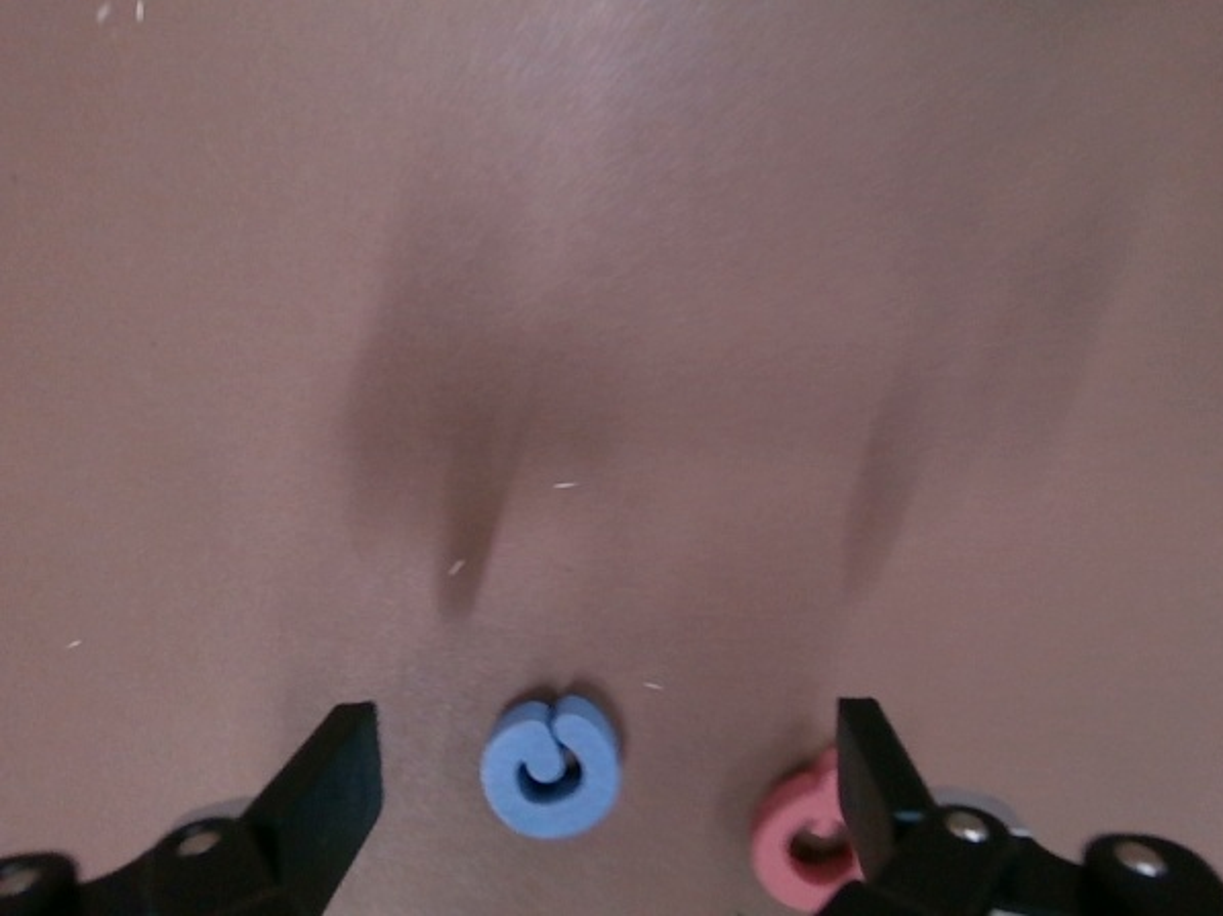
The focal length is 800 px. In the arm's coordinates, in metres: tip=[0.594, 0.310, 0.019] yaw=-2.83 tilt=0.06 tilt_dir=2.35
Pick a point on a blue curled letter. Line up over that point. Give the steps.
Blue curled letter: at (550, 765)
Going straight down, the gripper lands at: (610, 666)
Error right in the picture ≈ -0.014 m
Error up in the picture ≈ -0.020 m
Picture right, in the arm's axes = (cos(yaw), sin(yaw)) = (cos(-2.83), sin(-2.83)) = (-0.952, -0.307)
Picture up, in the arm's axes = (-sin(yaw), cos(yaw)) = (0.307, -0.952)
Move = error right · picture right + error up · picture up = -0.014 · (-0.952, -0.307) + (-0.020) · (0.307, -0.952) = (0.007, 0.023) m
Target = tip + move = (0.594, 0.310) + (0.007, 0.023) = (0.601, 0.333) m
Distance to move = √(0.007² + 0.023²) = 0.024 m
Lined up to begin with (within 0.02 m)? 0.024 ≥ 0.02, so no
